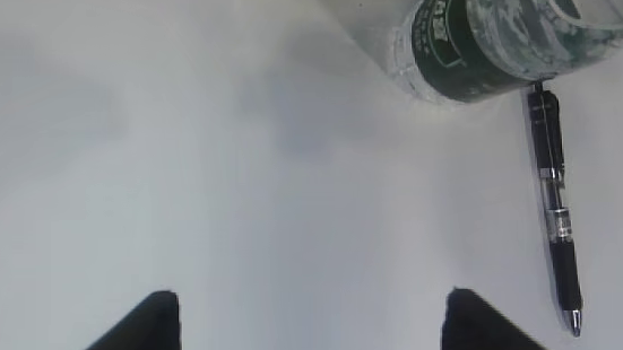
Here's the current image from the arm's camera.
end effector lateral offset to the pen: 5.1 inches right
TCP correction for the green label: 2.3 inches right / 1.5 inches up
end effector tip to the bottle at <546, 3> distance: 5.0 inches
